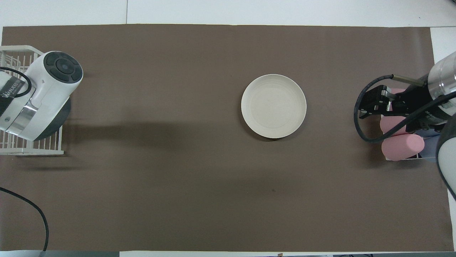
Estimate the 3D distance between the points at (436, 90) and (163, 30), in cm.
82.8
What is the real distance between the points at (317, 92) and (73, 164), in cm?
89.2
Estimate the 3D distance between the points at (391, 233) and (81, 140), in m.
1.100
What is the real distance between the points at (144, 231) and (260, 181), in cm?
42.4
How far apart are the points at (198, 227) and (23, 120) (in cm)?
57.8
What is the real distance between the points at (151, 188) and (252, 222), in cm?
36.5
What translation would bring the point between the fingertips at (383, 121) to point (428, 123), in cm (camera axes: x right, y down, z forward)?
-1.5, 0.7, -12.7
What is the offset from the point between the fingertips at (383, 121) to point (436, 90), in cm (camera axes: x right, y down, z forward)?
-4.6, -3.2, -17.7
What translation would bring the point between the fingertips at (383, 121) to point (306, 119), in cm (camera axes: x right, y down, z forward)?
-2.8, -1.7, 38.1
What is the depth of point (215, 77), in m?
0.882
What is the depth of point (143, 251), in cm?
81.4
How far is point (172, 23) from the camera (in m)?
0.902
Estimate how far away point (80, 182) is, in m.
0.840
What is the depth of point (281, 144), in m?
0.849
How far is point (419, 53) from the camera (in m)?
0.885
